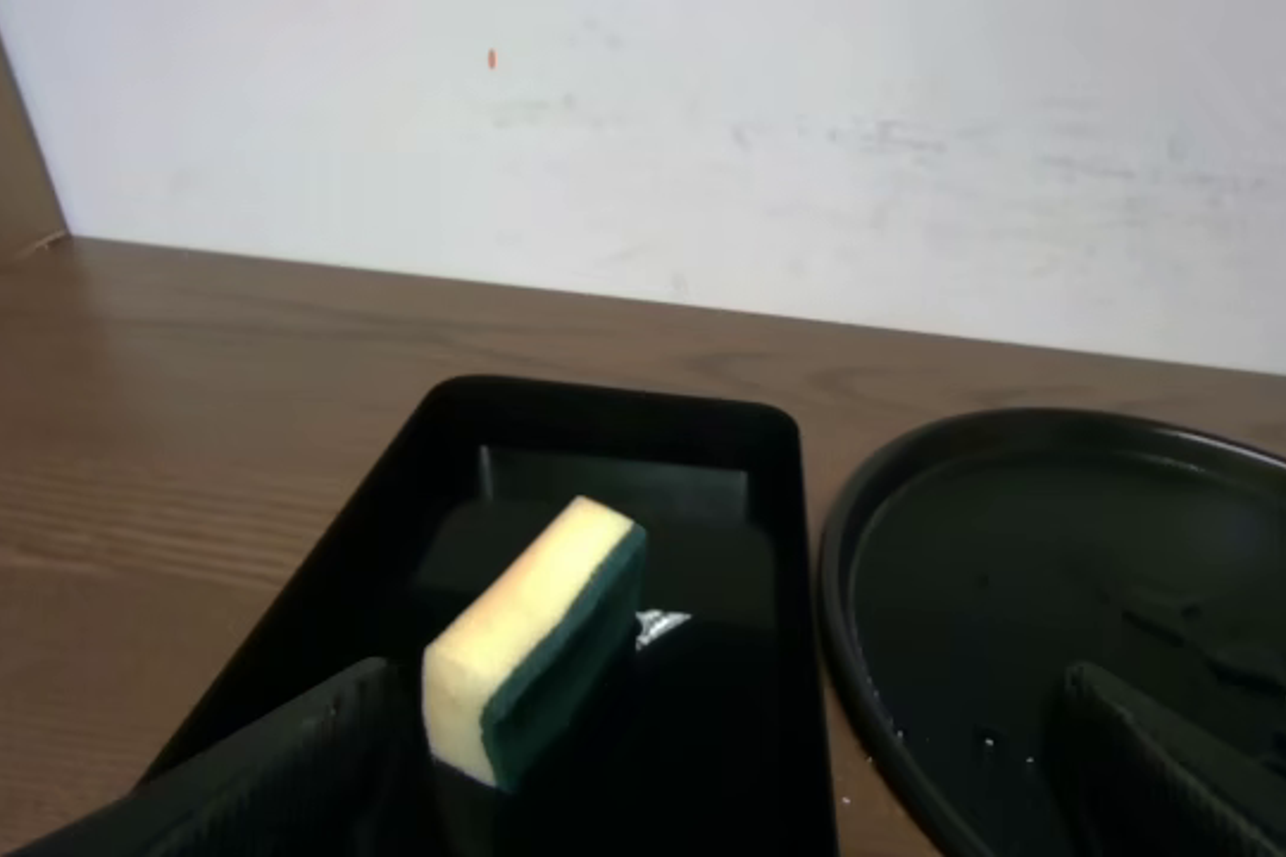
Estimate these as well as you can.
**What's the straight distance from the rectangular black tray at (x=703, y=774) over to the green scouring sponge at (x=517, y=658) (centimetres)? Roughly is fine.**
From the rectangular black tray at (x=703, y=774) to the green scouring sponge at (x=517, y=658) it is 8 centimetres.

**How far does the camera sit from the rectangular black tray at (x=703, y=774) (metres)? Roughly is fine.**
The estimated depth of the rectangular black tray at (x=703, y=774) from the camera is 0.27 metres.

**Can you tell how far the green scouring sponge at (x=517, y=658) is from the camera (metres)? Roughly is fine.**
Looking through the camera, the green scouring sponge at (x=517, y=658) is about 0.24 metres away.

